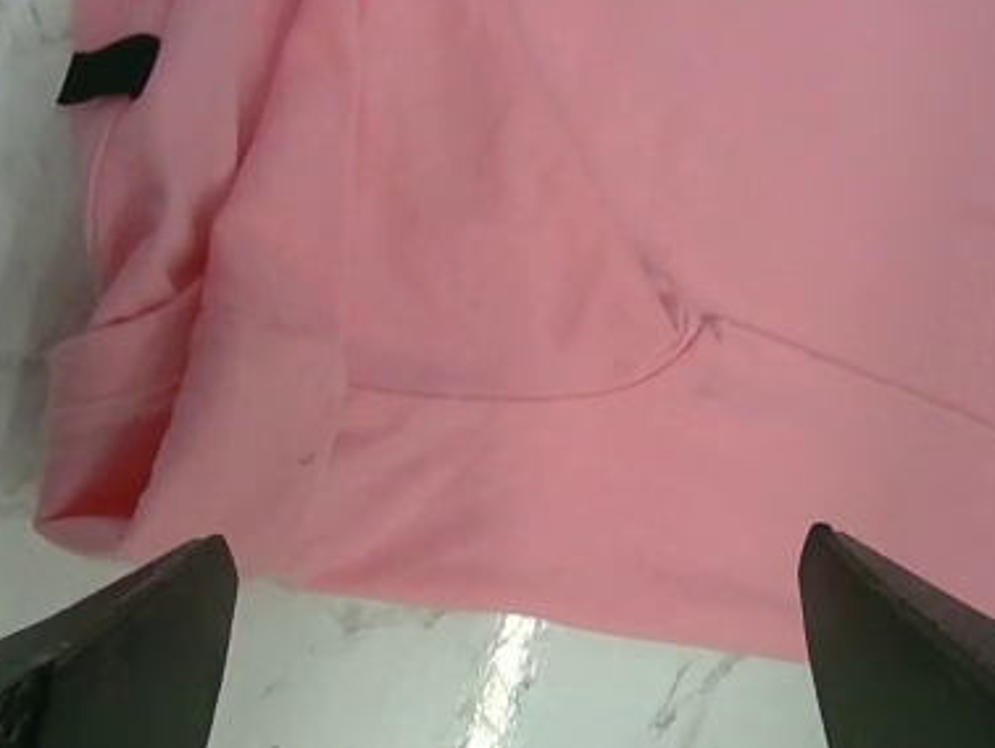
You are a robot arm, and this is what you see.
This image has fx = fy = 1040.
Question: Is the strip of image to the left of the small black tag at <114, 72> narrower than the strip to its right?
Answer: yes

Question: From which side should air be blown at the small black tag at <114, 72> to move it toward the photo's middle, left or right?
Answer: left

